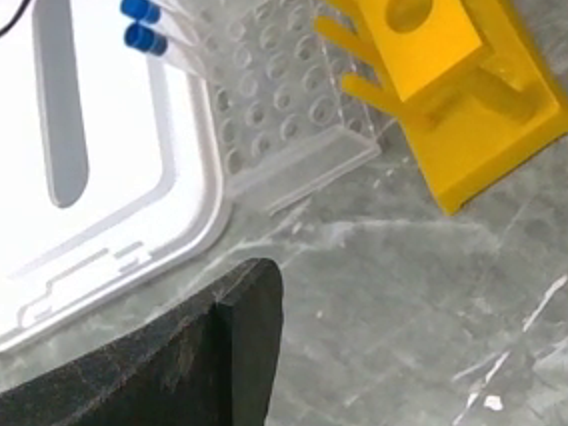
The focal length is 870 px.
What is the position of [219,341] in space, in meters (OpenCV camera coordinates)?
(-0.008, 0.018, 0.127)

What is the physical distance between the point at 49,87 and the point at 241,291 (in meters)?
0.496

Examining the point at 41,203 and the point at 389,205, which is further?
the point at 41,203

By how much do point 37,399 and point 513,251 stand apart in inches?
12.37

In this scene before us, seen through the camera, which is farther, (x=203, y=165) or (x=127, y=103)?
(x=127, y=103)

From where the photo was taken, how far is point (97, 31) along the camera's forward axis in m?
0.588

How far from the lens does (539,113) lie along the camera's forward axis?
37.1cm

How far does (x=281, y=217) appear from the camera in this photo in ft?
1.556

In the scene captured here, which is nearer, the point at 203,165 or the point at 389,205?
the point at 389,205

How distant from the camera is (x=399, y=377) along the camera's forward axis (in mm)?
407

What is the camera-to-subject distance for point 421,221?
418 millimetres

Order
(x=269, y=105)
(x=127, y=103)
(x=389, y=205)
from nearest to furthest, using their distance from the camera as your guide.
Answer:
(x=389, y=205) → (x=269, y=105) → (x=127, y=103)

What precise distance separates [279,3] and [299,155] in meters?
0.104

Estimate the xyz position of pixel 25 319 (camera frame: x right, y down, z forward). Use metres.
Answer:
(-0.151, 0.063, 0.568)

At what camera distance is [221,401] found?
12.6 centimetres

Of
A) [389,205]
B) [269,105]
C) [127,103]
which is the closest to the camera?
[389,205]

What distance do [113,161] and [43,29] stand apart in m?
0.136

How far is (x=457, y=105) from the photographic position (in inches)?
15.84

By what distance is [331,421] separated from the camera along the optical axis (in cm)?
42.6

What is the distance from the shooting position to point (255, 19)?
49.6 centimetres

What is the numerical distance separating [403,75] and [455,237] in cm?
10.5

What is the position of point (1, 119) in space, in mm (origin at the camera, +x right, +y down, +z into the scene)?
(-184, -64, 629)

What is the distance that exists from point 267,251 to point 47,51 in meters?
0.240
